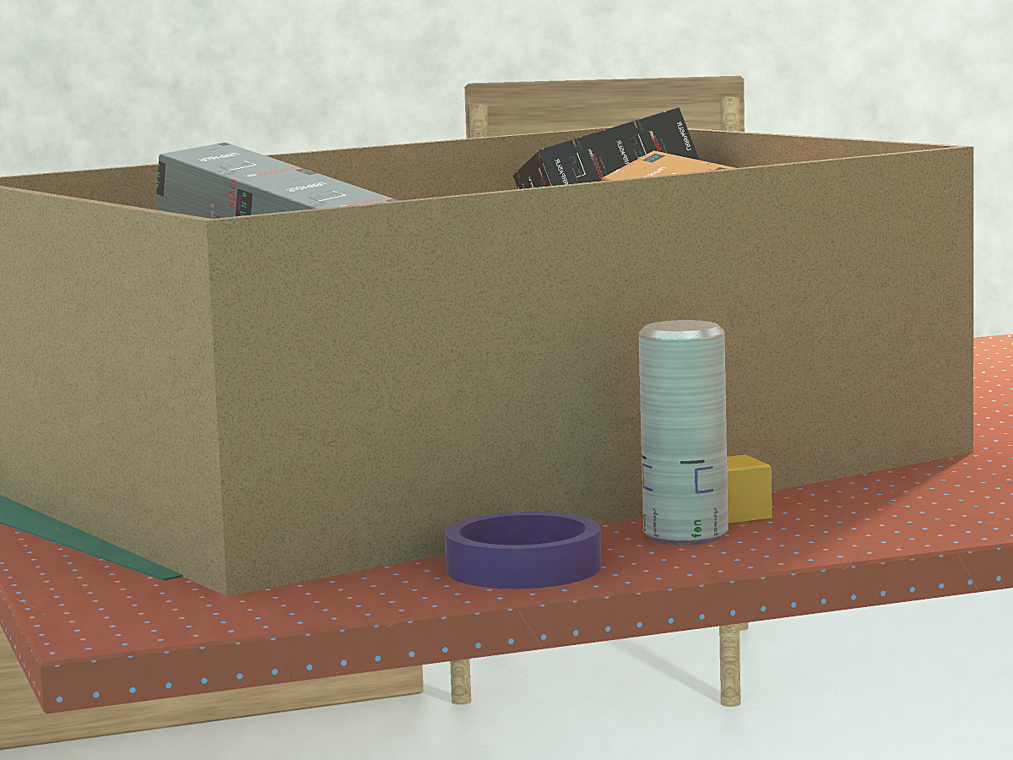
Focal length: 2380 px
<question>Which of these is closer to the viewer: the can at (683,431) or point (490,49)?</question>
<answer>The can at (683,431).</answer>
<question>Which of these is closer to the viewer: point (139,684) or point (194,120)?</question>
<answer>Point (139,684).</answer>
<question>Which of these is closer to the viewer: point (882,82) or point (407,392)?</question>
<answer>Point (407,392).</answer>
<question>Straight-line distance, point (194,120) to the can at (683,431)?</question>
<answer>298 centimetres.</answer>
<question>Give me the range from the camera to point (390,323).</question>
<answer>143 centimetres.</answer>
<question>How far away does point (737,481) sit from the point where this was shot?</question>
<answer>152 centimetres.</answer>
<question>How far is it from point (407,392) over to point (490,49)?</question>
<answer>285 centimetres.</answer>
